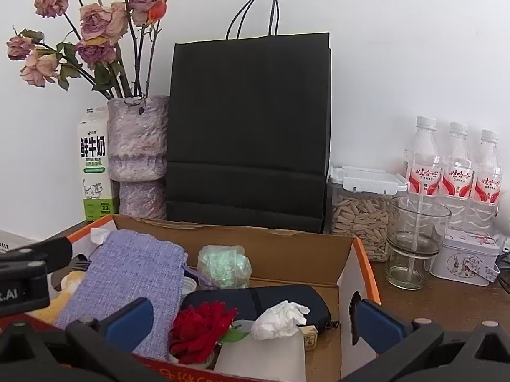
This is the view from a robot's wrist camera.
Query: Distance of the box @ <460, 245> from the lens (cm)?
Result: The box @ <460, 245> sits about 37.4 centimeters away.
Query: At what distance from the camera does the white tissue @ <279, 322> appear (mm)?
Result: Looks like 217 millimeters.
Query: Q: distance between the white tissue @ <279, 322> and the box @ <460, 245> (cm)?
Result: About 31.9 centimeters.
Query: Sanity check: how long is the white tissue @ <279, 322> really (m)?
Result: 0.047 meters.
